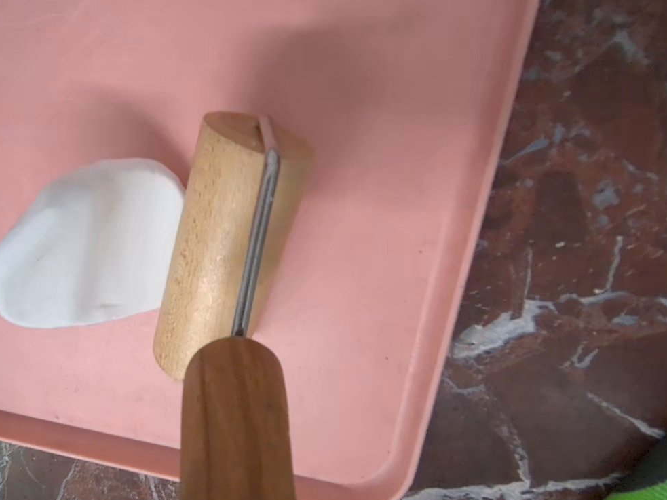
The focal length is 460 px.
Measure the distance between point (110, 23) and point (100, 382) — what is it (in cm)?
16.0

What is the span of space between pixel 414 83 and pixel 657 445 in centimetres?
17.4

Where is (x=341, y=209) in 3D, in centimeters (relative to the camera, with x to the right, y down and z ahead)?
(0.1, -1.4, 18.9)

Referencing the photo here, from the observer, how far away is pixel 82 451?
22.2cm

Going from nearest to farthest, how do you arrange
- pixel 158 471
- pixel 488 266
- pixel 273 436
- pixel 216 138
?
pixel 273 436
pixel 216 138
pixel 488 266
pixel 158 471

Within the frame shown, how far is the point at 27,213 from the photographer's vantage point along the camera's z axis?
0.148m

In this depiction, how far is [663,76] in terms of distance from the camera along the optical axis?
0.178 meters

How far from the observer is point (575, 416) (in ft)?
0.715

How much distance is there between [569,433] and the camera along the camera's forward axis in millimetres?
221

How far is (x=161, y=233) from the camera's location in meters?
0.180

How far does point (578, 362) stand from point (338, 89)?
142 mm

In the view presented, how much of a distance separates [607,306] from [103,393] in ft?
0.762

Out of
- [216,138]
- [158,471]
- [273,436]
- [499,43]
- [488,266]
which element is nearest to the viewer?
[273,436]

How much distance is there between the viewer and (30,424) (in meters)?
0.227

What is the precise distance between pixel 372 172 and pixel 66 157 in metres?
0.130

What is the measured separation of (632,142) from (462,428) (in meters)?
0.123

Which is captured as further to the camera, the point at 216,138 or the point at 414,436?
the point at 414,436

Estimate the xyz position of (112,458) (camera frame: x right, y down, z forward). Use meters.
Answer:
(-0.120, 0.106, 0.222)

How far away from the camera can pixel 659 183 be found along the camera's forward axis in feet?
0.618

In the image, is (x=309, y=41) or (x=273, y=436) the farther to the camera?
(x=309, y=41)

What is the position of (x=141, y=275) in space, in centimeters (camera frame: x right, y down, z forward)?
(-8.2, 1.0, 18.2)

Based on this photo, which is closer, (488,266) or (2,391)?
(488,266)

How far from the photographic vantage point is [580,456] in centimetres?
22.4
